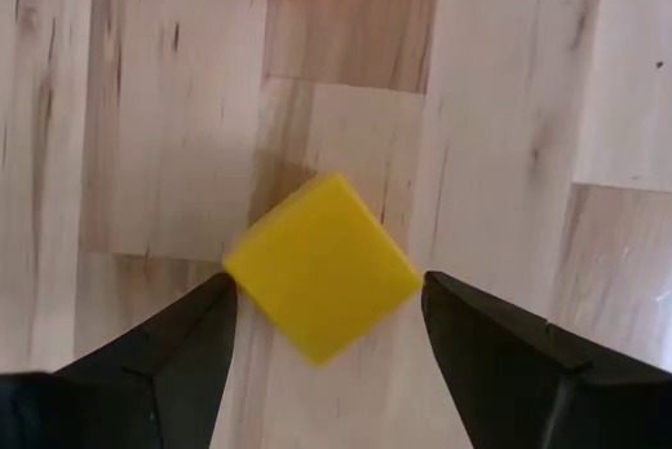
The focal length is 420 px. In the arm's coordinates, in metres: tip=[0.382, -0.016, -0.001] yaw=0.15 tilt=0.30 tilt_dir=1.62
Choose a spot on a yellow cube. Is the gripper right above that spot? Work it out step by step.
Yellow cube: at (319, 265)
Where the gripper would land: (335, 288)
Gap right in the image ≈ -0.006 m
Gap up in the image ≈ 0.010 m
Image right, in the arm's axes = (cos(yaw), sin(yaw)) = (cos(0.15), sin(0.15)) = (0.989, 0.149)
Image up, in the arm's axes = (-sin(yaw), cos(yaw)) = (-0.149, 0.989)
Move = gap right × image right + gap up × image up = -0.006 × (0.989, 0.149) + 0.010 × (-0.149, 0.989) = (-0.007, 0.009) m
New position = tip + move = (0.382, -0.016) + (-0.007, 0.009) = (0.375, -0.007) m
Length of the move = √((-0.007)² + 0.009²) = 0.011 m
Lined up (within 0.02 m)? 0.011 < 0.02, so yes
